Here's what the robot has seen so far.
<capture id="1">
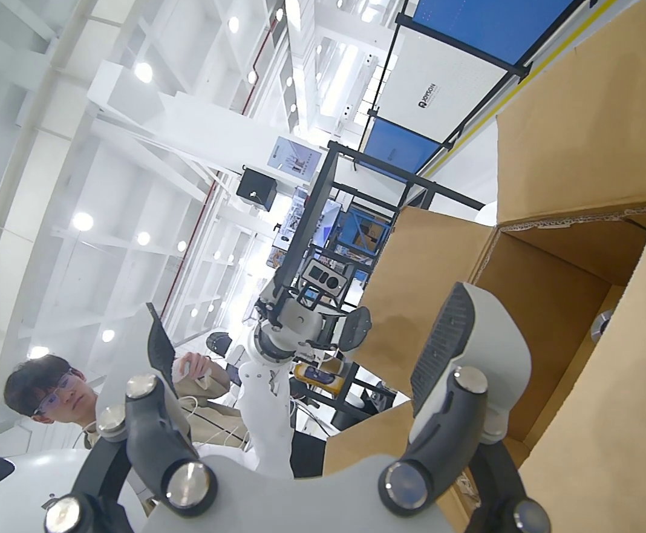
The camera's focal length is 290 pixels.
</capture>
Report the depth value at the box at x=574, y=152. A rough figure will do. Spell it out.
eight inches
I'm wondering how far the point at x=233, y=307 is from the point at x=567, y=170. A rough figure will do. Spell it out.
two hundred fifty-five inches
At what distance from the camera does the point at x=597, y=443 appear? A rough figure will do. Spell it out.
five inches
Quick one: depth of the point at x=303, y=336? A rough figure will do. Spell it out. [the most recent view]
fourteen inches
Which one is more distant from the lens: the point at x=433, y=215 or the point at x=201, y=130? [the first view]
the point at x=201, y=130
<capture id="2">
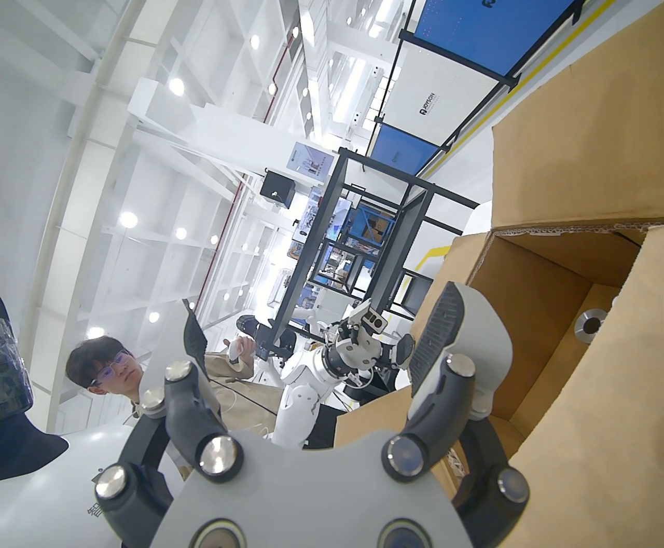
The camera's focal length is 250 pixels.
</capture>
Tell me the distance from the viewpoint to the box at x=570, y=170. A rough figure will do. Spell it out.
seven inches
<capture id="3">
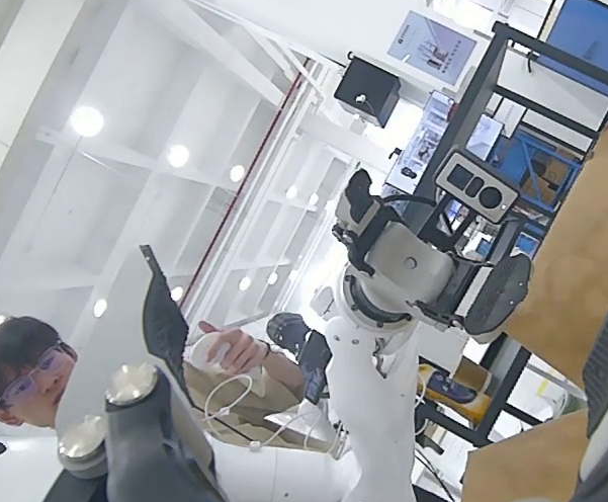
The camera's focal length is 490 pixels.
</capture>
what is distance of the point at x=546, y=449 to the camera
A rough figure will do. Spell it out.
fourteen inches
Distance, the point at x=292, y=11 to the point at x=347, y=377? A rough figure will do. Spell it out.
one hundred seventy inches
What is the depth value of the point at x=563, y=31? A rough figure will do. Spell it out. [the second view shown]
sixty-one inches
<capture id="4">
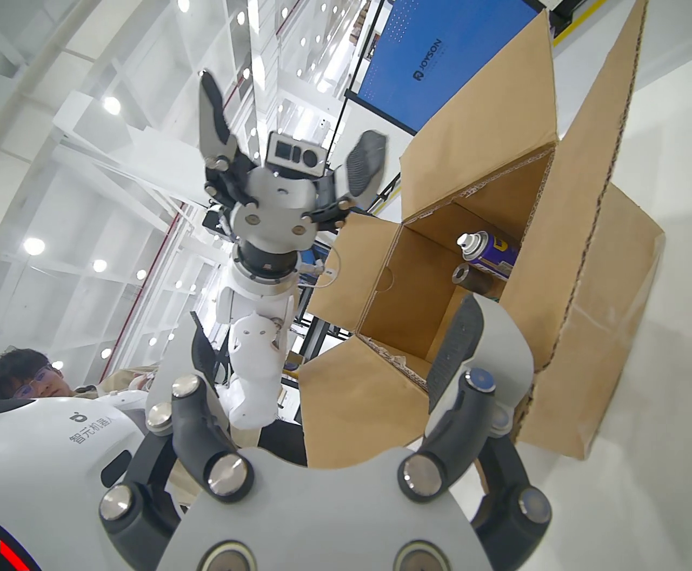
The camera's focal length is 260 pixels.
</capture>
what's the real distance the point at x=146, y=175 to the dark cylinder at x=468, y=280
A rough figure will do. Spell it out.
one hundred eighty-six inches
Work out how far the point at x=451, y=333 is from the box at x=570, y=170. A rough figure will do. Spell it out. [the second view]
eight inches
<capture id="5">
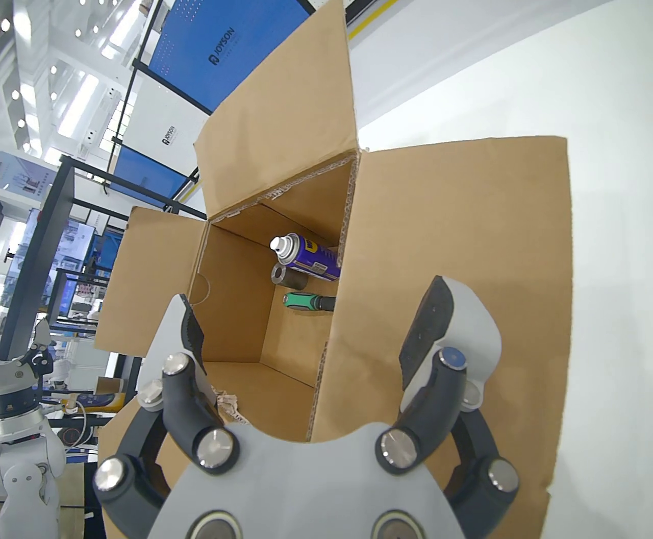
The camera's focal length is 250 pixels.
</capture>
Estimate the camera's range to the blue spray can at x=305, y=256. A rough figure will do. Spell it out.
twelve inches
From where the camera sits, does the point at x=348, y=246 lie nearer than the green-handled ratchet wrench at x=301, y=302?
yes
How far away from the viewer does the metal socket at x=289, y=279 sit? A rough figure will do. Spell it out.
sixteen inches
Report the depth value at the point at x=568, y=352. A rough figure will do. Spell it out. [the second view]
twelve inches
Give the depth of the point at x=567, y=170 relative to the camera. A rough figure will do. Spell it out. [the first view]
nine inches
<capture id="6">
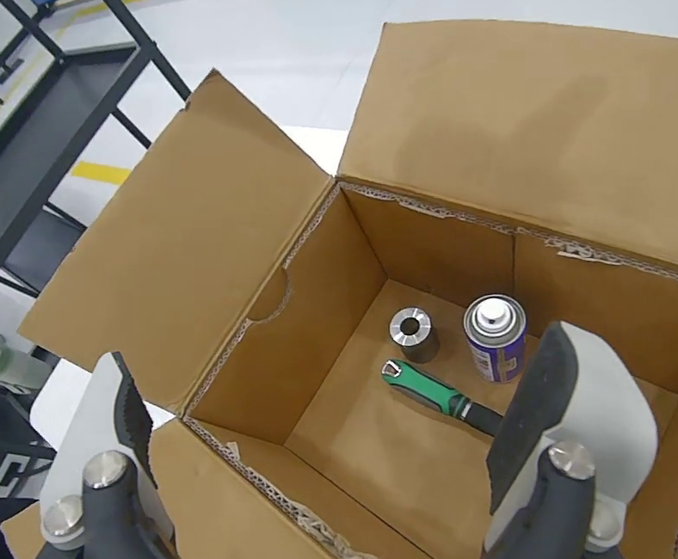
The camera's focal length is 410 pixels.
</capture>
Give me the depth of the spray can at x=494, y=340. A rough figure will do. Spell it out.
twelve inches
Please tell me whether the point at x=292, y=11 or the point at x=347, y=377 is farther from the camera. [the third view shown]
the point at x=292, y=11
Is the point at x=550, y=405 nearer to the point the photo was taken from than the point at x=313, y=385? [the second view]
yes
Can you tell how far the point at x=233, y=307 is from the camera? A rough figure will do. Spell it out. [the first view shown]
two hundred forty-six inches
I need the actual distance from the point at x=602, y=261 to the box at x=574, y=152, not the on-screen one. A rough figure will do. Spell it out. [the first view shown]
five inches
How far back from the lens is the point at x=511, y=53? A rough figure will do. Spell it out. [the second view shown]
seventy-four inches
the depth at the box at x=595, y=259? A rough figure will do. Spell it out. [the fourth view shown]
eight inches
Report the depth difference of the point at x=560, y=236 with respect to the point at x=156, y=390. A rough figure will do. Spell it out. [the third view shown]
thirteen inches
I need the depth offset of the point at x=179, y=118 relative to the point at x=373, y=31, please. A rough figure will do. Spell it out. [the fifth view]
forty-one inches
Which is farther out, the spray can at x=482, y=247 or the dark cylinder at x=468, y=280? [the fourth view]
the dark cylinder
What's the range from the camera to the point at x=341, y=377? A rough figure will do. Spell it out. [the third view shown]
twenty inches
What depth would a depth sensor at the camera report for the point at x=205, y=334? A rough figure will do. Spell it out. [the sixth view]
twelve inches
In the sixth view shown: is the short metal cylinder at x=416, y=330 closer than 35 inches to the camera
yes
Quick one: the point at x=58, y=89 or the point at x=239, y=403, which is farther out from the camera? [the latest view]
the point at x=58, y=89
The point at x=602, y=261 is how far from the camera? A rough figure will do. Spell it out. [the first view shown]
eleven inches
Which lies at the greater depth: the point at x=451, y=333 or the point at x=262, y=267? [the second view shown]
the point at x=262, y=267
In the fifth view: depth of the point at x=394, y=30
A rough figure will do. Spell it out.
fifty-six inches
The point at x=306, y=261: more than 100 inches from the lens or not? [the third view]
yes
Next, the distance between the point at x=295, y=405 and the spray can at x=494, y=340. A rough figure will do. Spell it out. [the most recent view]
eight inches
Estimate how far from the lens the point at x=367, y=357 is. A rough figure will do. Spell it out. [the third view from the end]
fourteen inches
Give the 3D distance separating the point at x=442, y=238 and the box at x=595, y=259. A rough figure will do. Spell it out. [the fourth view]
eleven inches
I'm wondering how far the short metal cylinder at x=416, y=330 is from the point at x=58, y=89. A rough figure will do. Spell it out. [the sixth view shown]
thirty-five inches
